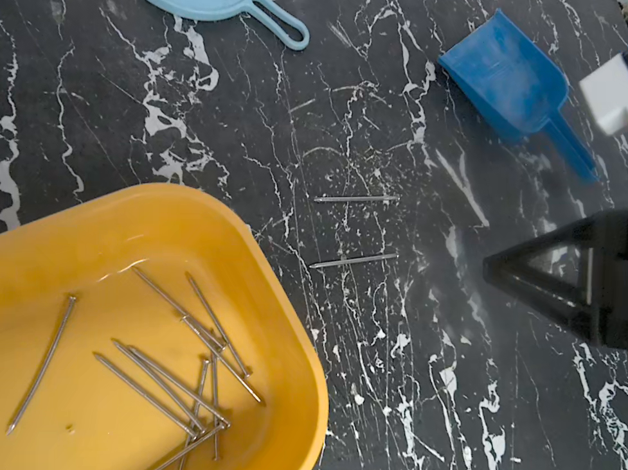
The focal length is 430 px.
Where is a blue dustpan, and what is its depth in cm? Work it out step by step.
Location: (514, 83)
Opposite edges: (470, 34), (596, 178)
Apparent size = √((596 - 470)² + (178 - 34)²) = 191 px
True size ≈ 18.1 cm
Distance = focal length · true size / apparent size = 430 · 18.1 / 191 = 40.7 cm
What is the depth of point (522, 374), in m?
0.357
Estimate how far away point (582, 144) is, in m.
0.460
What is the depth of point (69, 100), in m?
0.279
